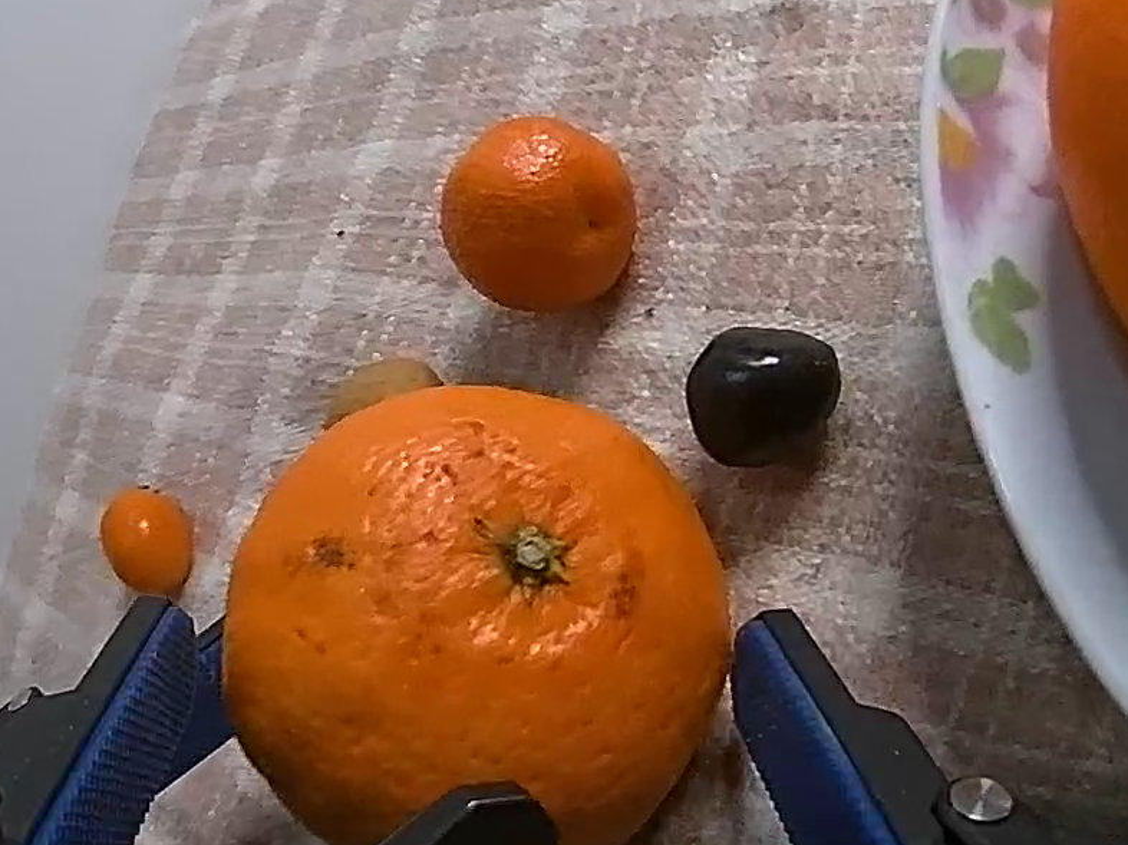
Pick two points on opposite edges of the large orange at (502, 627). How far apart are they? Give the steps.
True size ≈ 6.8 cm
Edge pixels: (226, 598), (727, 652)
Apparent size = √((727 − 226)² + (652 − 598)²) = 504 px
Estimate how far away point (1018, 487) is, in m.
0.086
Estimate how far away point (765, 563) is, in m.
0.135
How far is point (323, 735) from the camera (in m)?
0.102
